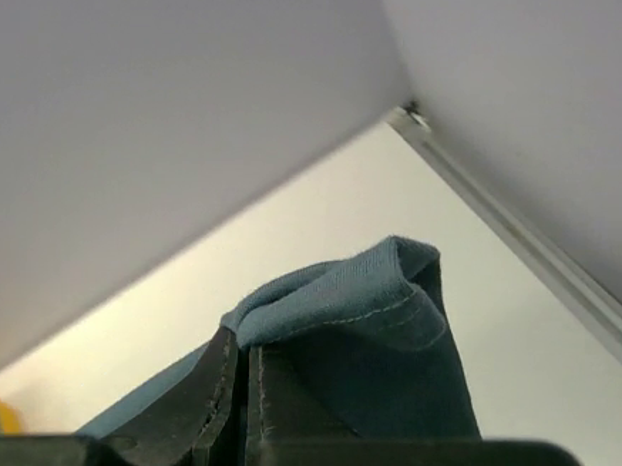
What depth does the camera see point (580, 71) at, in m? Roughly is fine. 0.46 m.
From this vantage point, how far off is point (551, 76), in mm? Somewhere near 496 mm.
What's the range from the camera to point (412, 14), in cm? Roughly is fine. Depth: 70 cm.
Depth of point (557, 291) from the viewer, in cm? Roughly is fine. Estimated at 63 cm.
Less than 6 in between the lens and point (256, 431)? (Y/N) Y.
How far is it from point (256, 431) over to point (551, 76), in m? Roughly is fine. Around 0.49 m.
